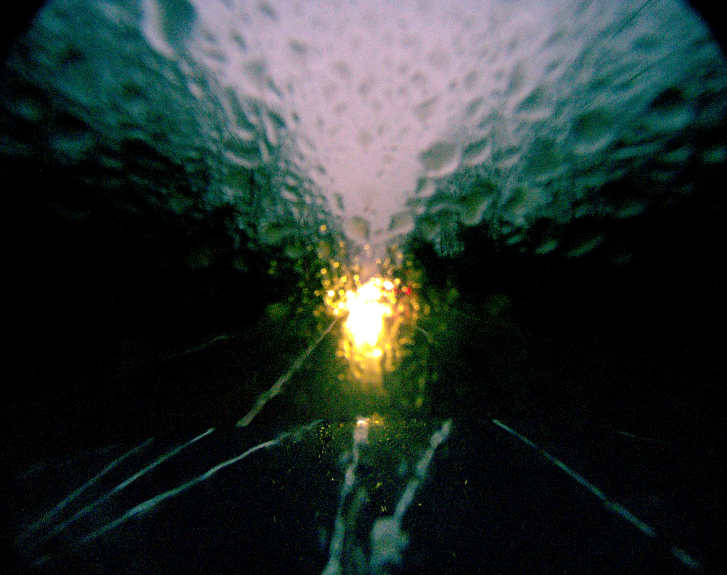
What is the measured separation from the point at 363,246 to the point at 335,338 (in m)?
64.7

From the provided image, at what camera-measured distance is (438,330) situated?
388 inches

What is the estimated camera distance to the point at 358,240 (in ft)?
235

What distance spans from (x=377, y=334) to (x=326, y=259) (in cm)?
4579

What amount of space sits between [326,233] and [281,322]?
29.1 m

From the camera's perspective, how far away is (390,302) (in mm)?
26198

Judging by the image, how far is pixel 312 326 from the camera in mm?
11817

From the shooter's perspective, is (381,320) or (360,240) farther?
(360,240)

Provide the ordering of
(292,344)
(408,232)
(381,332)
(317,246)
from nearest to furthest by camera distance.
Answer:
(292,344)
(381,332)
(317,246)
(408,232)

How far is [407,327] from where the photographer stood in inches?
410

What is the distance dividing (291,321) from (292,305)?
1554 centimetres

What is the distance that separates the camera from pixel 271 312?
21.4 m

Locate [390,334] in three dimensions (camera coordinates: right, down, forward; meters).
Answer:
(0.90, 1.56, 9.01)

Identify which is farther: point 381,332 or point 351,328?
point 351,328

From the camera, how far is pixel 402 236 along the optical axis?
71.3 metres

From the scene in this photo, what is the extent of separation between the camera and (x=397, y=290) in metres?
25.1

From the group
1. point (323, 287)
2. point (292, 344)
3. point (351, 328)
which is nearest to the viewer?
point (292, 344)

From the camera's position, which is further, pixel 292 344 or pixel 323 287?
pixel 323 287

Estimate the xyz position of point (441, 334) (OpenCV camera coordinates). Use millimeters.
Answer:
(2653, 1532, 8845)

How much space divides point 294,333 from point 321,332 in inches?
48.0

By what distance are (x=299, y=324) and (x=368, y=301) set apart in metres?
12.6

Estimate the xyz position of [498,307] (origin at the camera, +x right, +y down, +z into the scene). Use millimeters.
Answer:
(10941, 1380, 20919)

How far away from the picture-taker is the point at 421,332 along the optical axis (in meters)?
9.20
